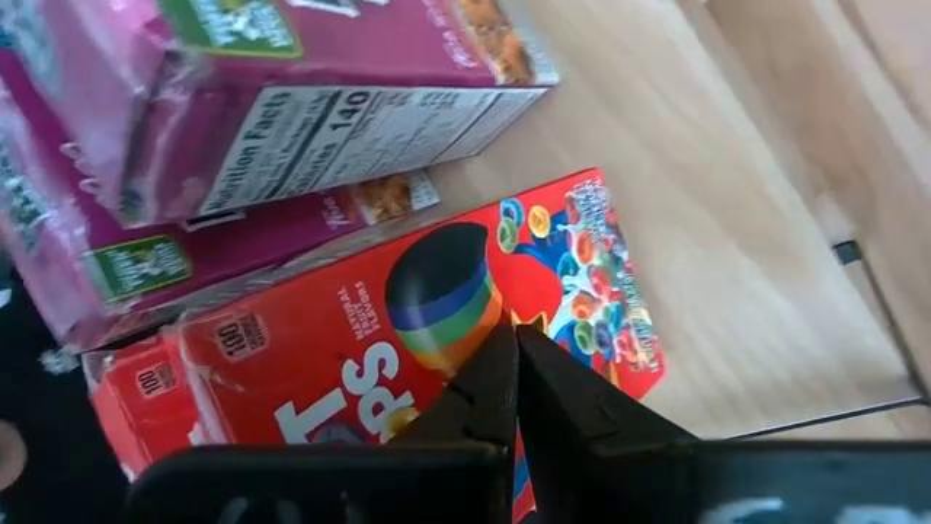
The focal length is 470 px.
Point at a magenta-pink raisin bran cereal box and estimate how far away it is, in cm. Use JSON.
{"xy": [237, 102], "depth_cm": 7.1}
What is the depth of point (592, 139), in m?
0.16
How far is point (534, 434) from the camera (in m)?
0.08
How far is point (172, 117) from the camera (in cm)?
6.8
